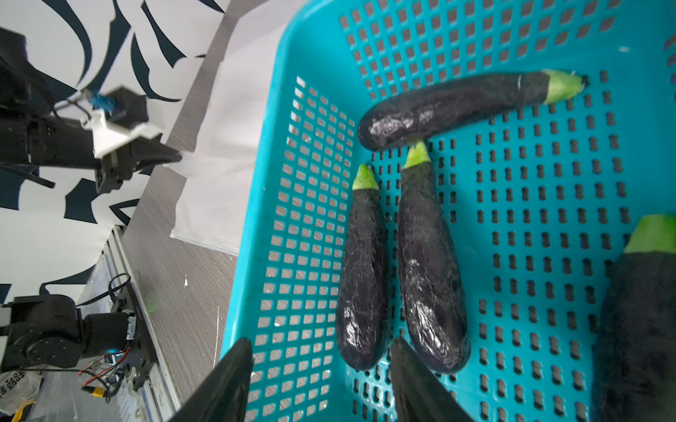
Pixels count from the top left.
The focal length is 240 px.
If a robot misplaced the green cap at pixel x=567, y=85 onto the dark purple eggplant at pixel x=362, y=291's location, which direction in the image fixes it, left or right?
a) right
b) left
=> a
When listing objects in order starting from the image's right edge, does the green cap at pixel x=567, y=85 come after or before the gripper?
a) before
b) after
=> a
Which is safer from a crop that removes the bottom part of the photo, the green cap at pixel x=567, y=85 or the dark purple eggplant?
a) the dark purple eggplant
b) the green cap
=> b
If the photo is revealed on screen with an upward wipe, which of the green cap at pixel x=567, y=85 or the dark purple eggplant shows up first?
a) the dark purple eggplant
b) the green cap
=> a
